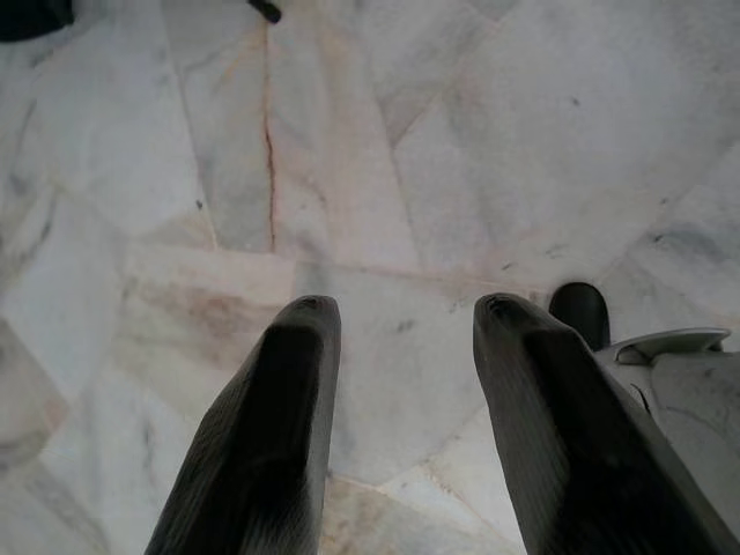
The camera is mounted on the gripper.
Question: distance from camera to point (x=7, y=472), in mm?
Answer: 890 mm.

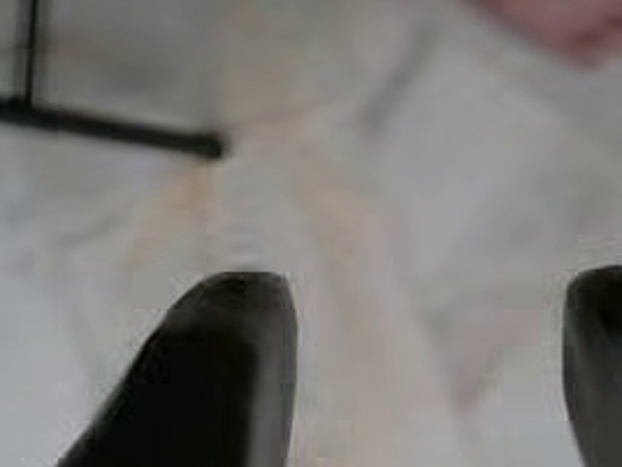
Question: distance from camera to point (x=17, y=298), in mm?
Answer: 879 mm.

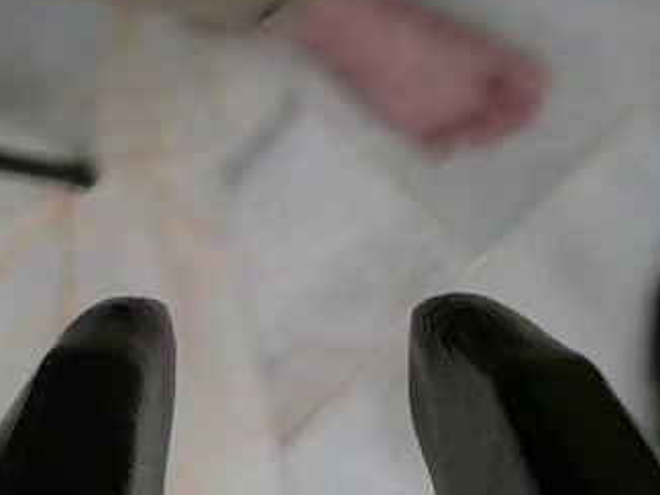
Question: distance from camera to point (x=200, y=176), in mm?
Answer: 704 mm.

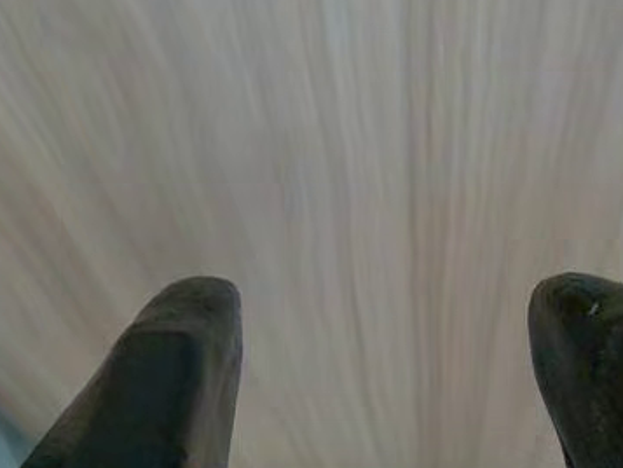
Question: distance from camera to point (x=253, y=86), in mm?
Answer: 238 mm.

